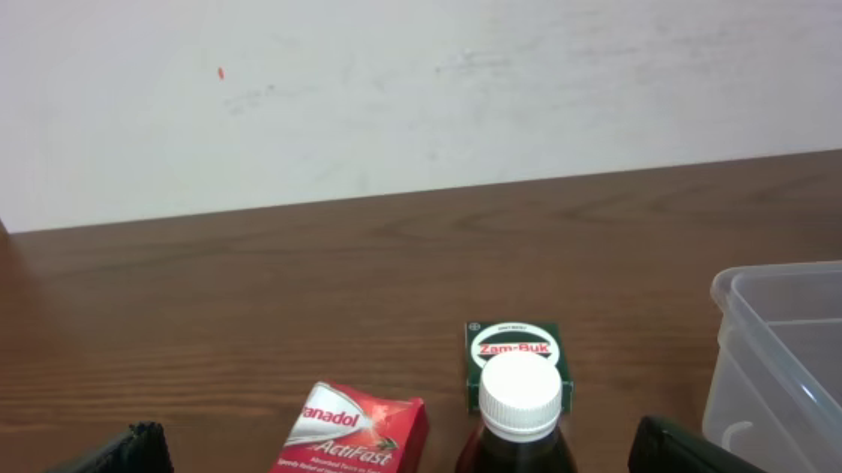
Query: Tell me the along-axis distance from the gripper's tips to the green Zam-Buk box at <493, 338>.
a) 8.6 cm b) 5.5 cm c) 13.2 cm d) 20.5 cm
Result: d)
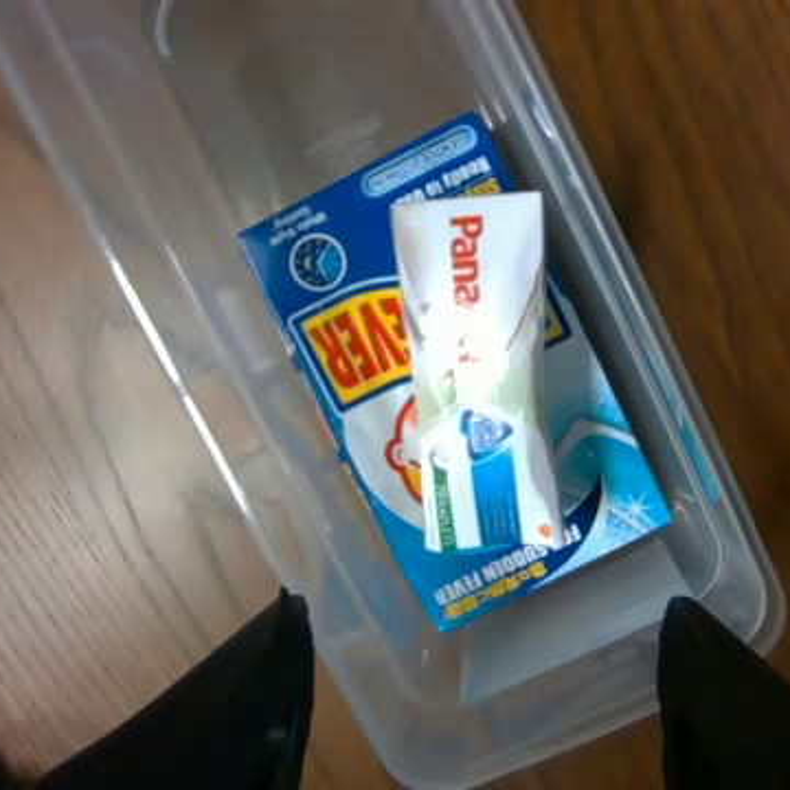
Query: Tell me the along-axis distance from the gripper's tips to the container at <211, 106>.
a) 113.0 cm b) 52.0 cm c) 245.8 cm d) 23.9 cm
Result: d)
